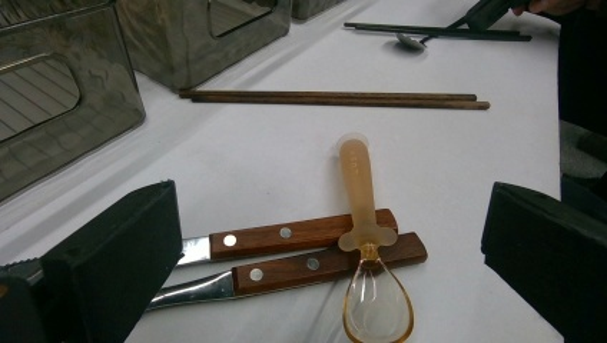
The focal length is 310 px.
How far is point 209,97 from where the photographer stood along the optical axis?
0.750 ft

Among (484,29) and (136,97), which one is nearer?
(136,97)

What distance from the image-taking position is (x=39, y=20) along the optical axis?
13.1 centimetres

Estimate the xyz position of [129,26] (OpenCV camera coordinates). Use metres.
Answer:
(-0.119, -0.100, 0.211)

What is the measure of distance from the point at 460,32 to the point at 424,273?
33.0 centimetres

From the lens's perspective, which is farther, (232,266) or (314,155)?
(314,155)

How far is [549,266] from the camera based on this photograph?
0.224 feet

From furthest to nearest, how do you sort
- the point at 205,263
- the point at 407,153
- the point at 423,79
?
the point at 423,79 → the point at 407,153 → the point at 205,263

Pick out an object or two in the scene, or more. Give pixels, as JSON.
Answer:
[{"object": "clear amber spoon", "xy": [362, 215]}]

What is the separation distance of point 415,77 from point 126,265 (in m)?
0.293

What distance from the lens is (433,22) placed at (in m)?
0.393

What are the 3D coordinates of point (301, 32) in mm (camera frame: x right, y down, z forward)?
(-2, -146, 323)

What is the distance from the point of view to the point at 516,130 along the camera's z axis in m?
0.261

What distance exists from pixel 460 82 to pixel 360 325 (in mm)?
263

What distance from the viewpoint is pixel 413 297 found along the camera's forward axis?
0.153 m

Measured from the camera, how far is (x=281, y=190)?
0.608ft

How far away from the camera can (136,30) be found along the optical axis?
0.210 metres

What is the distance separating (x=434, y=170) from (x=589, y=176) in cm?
131.2
